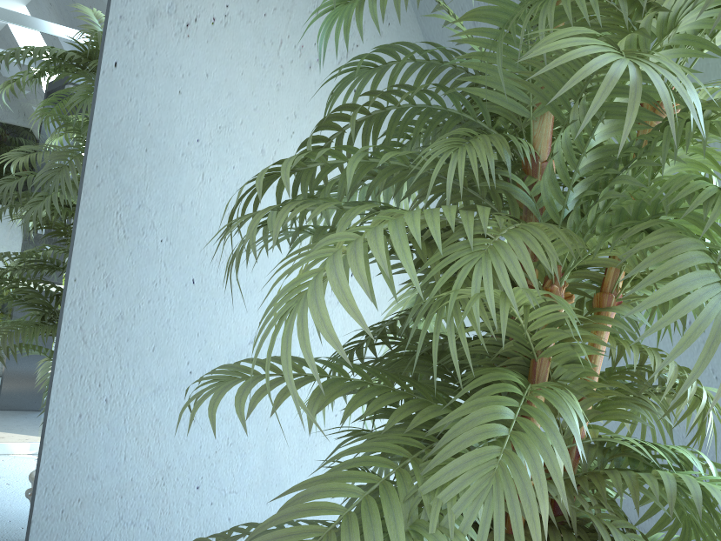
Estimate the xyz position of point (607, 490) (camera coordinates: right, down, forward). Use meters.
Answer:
(0.39, 0.35, 1.20)

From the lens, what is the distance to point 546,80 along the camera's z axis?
93 cm

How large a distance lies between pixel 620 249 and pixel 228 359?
1.22 m

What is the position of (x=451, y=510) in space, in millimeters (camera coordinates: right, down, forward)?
(89, 235, 752)

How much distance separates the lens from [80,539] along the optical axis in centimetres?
179

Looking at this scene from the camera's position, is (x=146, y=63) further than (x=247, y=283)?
No

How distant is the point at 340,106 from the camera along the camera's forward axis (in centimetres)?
109

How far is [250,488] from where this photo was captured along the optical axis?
2027mm

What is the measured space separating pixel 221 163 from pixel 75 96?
1.19 ft

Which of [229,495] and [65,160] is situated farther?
[229,495]

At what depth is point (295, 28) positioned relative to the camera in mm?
1978

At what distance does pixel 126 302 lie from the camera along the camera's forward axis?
5.92 feet

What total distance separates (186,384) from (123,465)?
0.77 feet

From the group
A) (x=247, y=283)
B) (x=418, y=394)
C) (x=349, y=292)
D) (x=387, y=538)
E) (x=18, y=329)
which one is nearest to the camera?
(x=349, y=292)

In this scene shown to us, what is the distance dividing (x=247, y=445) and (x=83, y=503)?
415mm

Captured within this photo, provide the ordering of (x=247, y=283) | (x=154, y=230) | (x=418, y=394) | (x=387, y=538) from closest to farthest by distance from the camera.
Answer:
(x=387, y=538) < (x=418, y=394) < (x=154, y=230) < (x=247, y=283)

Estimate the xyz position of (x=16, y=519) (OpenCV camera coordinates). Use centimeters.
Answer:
(-76, 55, 173)

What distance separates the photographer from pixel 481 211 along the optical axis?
32.3 inches

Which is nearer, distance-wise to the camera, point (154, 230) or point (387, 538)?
point (387, 538)

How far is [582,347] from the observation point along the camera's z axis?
2.80ft

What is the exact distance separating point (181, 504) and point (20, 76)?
1.07m

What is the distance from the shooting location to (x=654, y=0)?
2.95ft

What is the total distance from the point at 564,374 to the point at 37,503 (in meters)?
1.29
